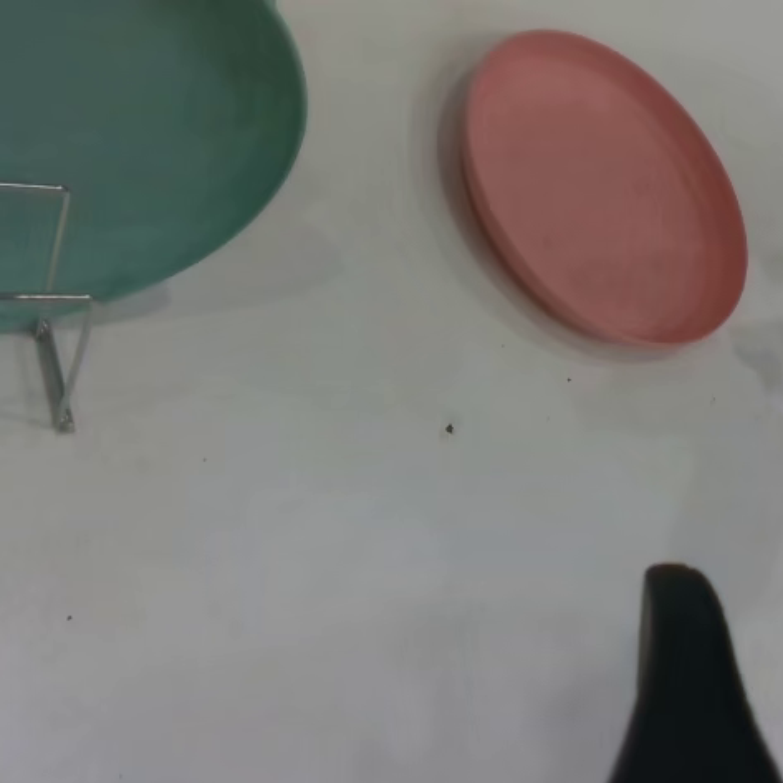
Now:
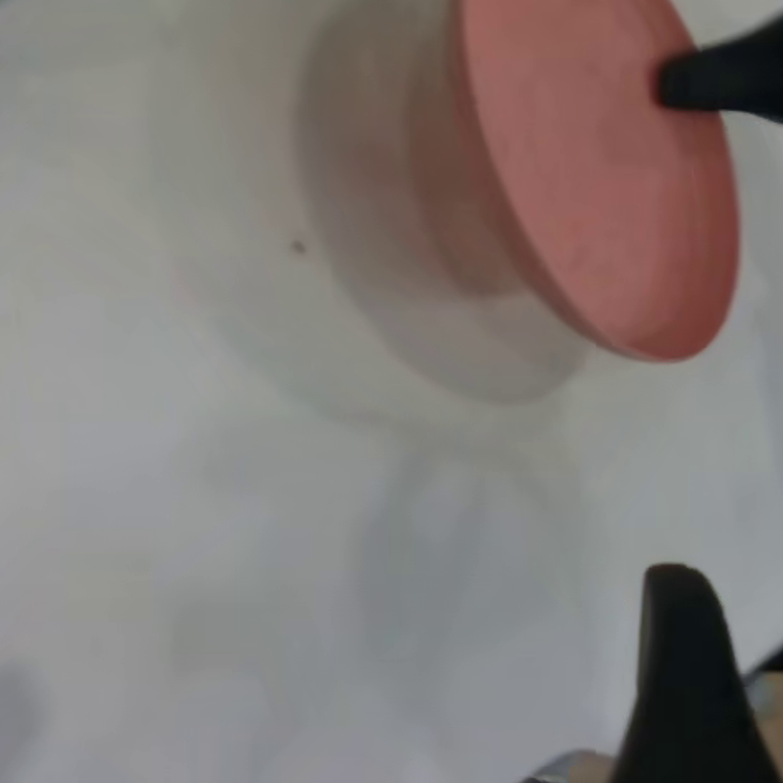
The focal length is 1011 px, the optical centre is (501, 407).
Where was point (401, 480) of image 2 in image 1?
[548, 635]
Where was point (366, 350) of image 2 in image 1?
[513, 517]
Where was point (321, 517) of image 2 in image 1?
[476, 668]
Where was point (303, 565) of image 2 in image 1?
[461, 712]
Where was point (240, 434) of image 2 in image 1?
[405, 594]
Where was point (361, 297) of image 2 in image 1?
[507, 471]
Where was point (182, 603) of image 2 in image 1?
[357, 744]
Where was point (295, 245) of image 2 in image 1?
[450, 430]
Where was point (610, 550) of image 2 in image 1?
[759, 705]
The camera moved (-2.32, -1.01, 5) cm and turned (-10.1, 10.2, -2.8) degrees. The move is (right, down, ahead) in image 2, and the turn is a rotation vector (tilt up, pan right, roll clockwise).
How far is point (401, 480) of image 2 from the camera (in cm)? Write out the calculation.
Match in image 1: (548, 635)
Lens distortion: small
With the camera's turn undone = (548, 635) rotated by (10.1, -10.2, 2.8) degrees = (361, 451)
Disparity in x = 361 - 401 = -40 px
Pixels from centre = 361 - 501 = -140 px
Depth = (focal length * move right - pixels from centre * move ahead) / disparity = (1011 * (-2.32) - (-140) * 5) / (-40) = (-2345.52 - (-700)) / (-40) = -1645.52 / (-40) = 41.1 cm
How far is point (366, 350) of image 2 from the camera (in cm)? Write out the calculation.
Match in image 1: (513, 517)
Lens distortion: small
With the camera's turn undone = (513, 517) rotated by (10.1, -10.2, 2.8) degrees = (330, 334)
Disparity in x = 330 - 366 = -36 px
Pixels from centre = 330 - 501 = -171 px
Depth = (focal length * move right - pixels from centre * move ahead) / disparity = (1011 * (-2.32) - (-171) * 5) / (-36) = (-2345.52 - (-855)) / (-36) = -1490.52 / (-36) = 41.4 cm
